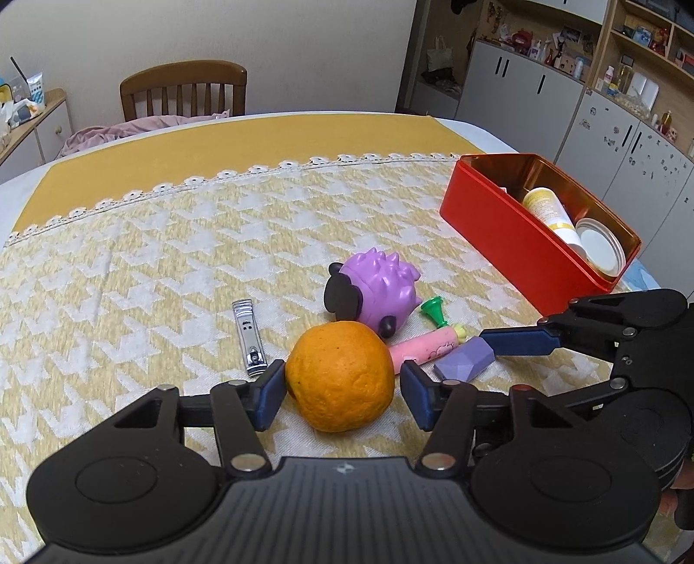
Which is the closer of the two, the nail clipper or the orange? Use a full sentence. The nearer to the camera, of the nail clipper and the orange, is the orange.
Can I get the width of the orange? In cm, please. Use a full sentence. To grasp the orange, the gripper must open about 4.8 centimeters.
what depth is the wooden chair at
In cm, please. Use a full sentence. The camera sees the wooden chair at a depth of 75.0 centimeters.
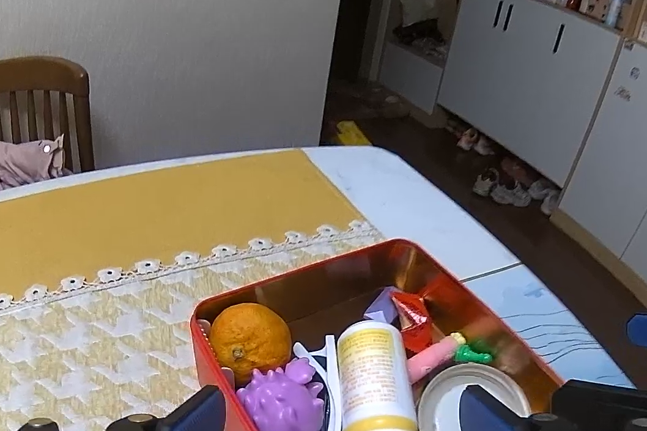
Which is the closer of the two, the red rectangular metal tin or the yellow label? Use a full sentence. The nearer to the camera, of the red rectangular metal tin and the yellow label, is the yellow label.
what depth is the orange citrus fruit at
In cm, please. Use a full sentence. The camera sees the orange citrus fruit at a depth of 26.8 centimeters.
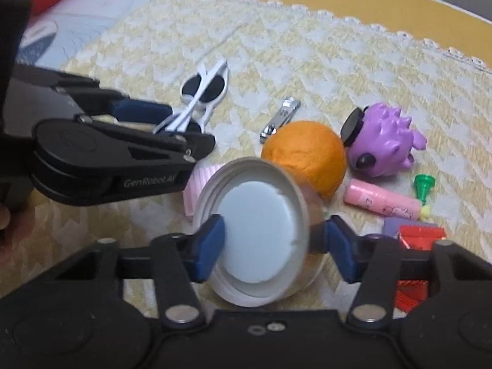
Which is the closer of the two, the round metal lid or the pink tube? Use a full sentence. The nearer to the camera, of the round metal lid and the pink tube, is the round metal lid.
what depth is the purple spiky toy at
In cm, please. Use a full sentence. The camera sees the purple spiky toy at a depth of 19.8 centimeters.
